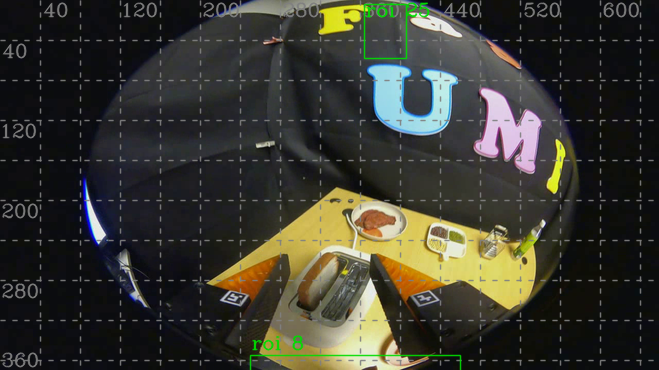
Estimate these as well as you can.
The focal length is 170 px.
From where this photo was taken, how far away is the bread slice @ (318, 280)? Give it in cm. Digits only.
17.6

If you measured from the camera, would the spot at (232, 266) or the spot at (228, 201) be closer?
spot at (232, 266)

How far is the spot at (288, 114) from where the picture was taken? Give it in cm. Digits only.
71.4

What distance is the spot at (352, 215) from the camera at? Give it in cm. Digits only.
55.6

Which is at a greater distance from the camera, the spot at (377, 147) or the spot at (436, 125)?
spot at (377, 147)

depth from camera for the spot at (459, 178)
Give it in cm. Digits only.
50.5

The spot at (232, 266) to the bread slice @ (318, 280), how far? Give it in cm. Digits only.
33.2

